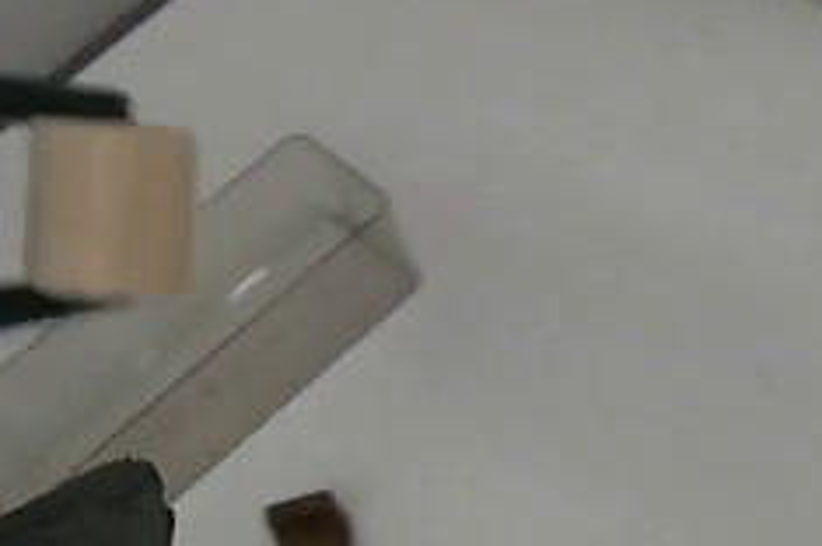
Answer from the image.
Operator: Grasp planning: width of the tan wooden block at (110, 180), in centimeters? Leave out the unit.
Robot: 2.9
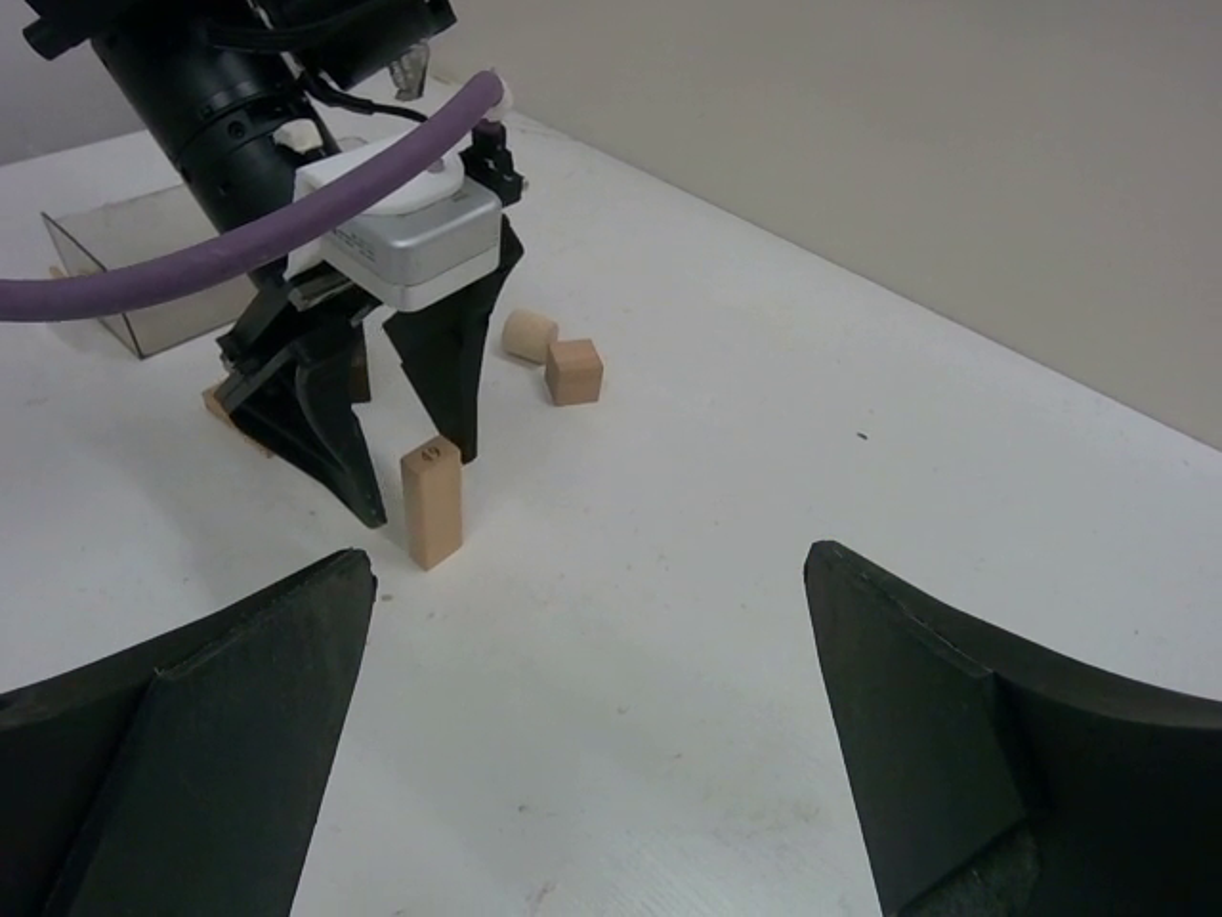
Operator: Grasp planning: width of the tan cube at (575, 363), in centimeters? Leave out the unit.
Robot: 3.5
